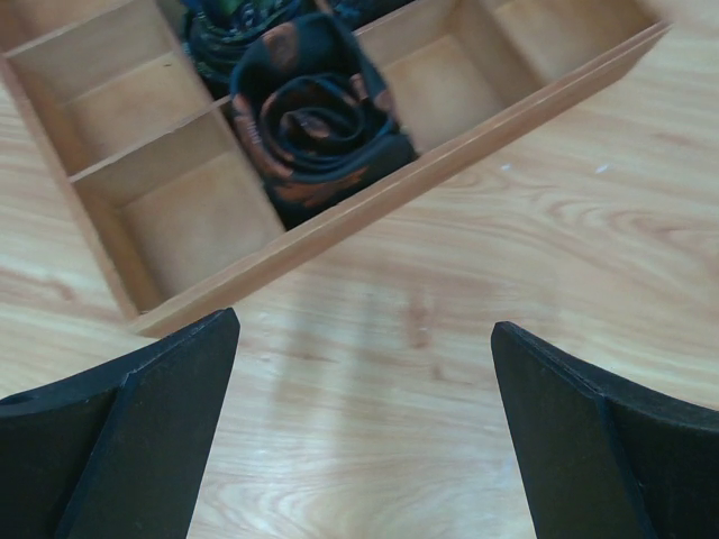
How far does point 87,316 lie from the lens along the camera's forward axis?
257mm

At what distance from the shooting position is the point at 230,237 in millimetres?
266

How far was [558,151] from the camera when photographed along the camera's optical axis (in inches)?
11.42

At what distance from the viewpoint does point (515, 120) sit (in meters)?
0.246

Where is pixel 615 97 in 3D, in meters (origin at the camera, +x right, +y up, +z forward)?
(0.172, 0.122, 0.300)

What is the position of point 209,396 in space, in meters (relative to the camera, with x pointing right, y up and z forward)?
(-0.045, -0.035, 0.125)

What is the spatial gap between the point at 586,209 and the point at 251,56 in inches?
8.67

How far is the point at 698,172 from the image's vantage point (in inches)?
11.44

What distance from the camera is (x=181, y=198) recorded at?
0.886 feet

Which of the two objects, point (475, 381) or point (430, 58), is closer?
point (475, 381)

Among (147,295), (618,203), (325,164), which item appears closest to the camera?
(325,164)

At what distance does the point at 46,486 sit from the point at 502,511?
0.791 ft

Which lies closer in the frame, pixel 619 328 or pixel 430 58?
pixel 619 328

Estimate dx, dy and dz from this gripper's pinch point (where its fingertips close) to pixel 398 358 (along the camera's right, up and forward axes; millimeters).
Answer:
(19, -32, 109)

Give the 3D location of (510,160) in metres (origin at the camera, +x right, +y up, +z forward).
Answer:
(0.095, 0.075, 0.287)

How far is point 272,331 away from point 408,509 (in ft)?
0.413

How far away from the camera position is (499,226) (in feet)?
0.911

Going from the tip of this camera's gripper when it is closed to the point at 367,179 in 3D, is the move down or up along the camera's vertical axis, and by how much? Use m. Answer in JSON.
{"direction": "up", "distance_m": 0.066}

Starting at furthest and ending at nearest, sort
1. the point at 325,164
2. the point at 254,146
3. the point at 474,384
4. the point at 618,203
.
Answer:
the point at 618,203 → the point at 474,384 → the point at 325,164 → the point at 254,146

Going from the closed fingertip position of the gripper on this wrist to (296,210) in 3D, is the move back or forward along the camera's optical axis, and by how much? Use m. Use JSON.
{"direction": "forward", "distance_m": 0.076}

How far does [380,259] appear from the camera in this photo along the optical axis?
0.271 meters

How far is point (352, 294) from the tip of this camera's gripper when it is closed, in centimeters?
11.7

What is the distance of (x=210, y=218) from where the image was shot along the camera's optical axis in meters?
0.268

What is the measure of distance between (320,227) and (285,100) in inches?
2.75

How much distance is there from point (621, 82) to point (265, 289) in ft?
0.921

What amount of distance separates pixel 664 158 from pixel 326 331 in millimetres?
252

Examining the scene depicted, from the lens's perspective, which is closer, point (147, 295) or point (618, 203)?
point (147, 295)
